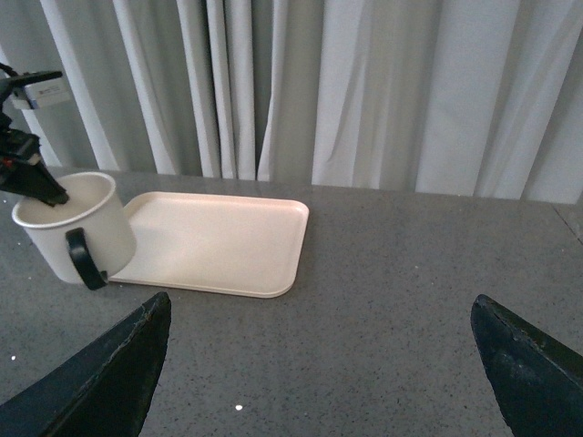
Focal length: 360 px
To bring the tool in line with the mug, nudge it left.
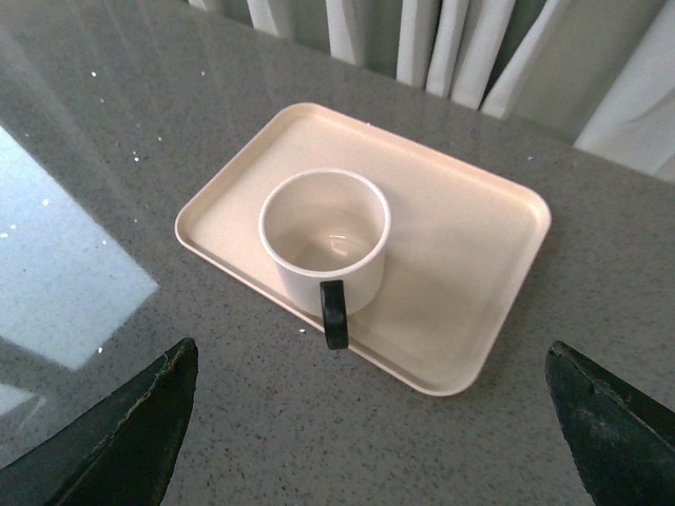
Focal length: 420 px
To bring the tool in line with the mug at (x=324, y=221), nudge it left.
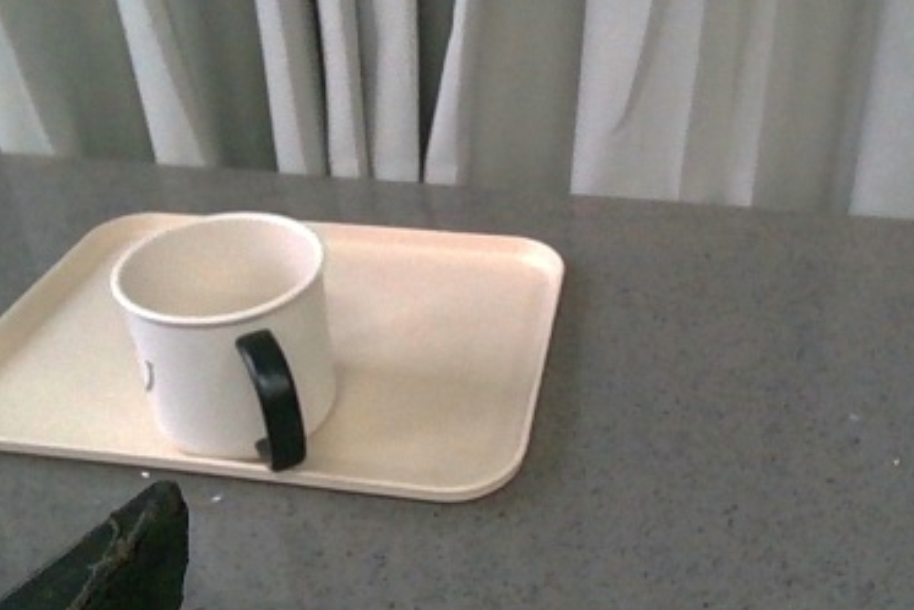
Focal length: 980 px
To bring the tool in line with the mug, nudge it left.
